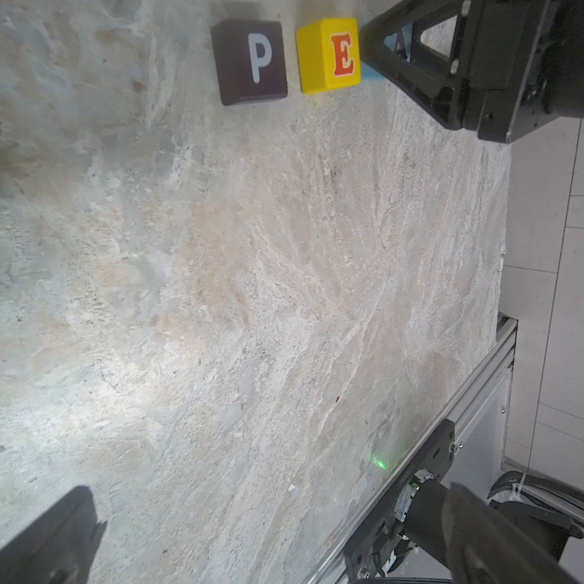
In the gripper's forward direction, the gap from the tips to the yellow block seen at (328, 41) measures 146 millimeters.
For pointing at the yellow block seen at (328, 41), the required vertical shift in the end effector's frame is up.
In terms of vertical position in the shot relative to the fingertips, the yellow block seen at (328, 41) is further up.
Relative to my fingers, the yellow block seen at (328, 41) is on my right.
